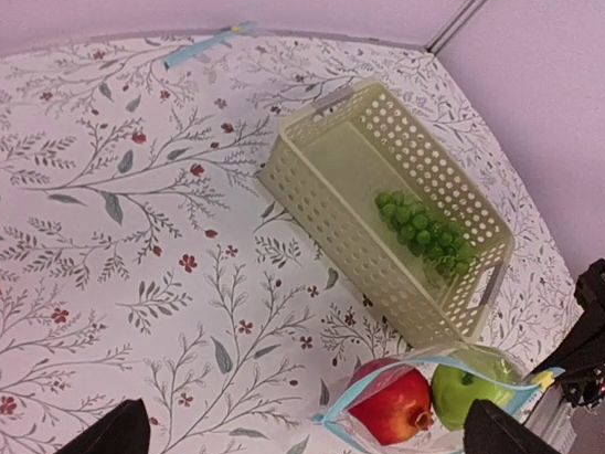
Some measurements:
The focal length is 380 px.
Answer this for the image: the spot at <537, 324> closer to the camera than the spot at <463, 8>?
(1) Yes
(2) No
-> 1
I'm trying to figure out if the spot at <205, 289> or the spot at <375, 177> is closer to the camera. Which?
(1) the spot at <375, 177>
(2) the spot at <205, 289>
-> 2
Length of the straight line joining the spot at <463, 8> and the spot at <202, 275>?
(1) 33.0 in
(2) 18.2 in
-> 1
How far does the camera sit from the spot at <202, 275>?
(1) 62.3 in
(2) 37.2 in
(3) 22.3 in
(4) 13.3 in
-> 4
